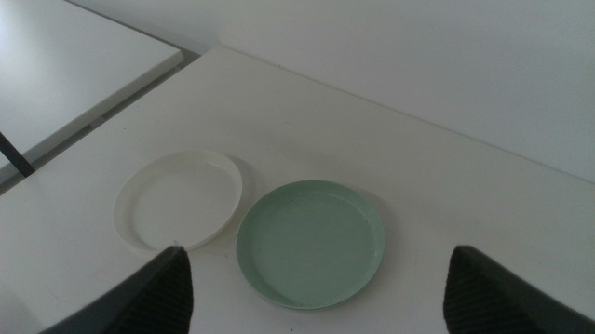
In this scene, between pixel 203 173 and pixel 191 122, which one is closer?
pixel 203 173

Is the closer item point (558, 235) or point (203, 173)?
point (558, 235)

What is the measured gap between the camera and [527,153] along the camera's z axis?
23.86 inches

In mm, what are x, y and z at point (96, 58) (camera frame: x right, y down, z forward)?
(-440, -238, 918)

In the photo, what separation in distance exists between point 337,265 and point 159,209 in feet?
0.902

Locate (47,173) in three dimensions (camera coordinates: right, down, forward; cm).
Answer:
(-41.1, 1.1, 69.0)

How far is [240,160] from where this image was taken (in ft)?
2.197

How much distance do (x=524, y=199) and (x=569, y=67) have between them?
173 millimetres

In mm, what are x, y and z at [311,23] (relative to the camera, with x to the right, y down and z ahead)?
(23, -240, 706)

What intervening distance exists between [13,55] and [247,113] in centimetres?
61.1

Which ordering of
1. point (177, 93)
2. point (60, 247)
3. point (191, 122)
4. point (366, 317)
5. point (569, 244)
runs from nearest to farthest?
point (366, 317), point (569, 244), point (60, 247), point (191, 122), point (177, 93)

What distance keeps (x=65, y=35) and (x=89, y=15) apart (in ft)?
0.335

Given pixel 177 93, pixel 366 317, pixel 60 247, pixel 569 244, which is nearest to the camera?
pixel 366 317

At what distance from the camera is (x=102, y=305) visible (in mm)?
84

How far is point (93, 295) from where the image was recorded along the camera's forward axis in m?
0.525

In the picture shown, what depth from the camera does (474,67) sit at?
572mm

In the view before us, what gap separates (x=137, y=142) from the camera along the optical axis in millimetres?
723

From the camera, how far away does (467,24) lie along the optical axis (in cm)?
54.0

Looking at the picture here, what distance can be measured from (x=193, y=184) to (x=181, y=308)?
549 mm

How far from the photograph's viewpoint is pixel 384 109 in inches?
28.39

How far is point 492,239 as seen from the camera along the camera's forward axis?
526mm

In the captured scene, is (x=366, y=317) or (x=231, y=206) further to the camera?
(x=231, y=206)

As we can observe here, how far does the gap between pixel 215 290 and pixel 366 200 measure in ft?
0.739
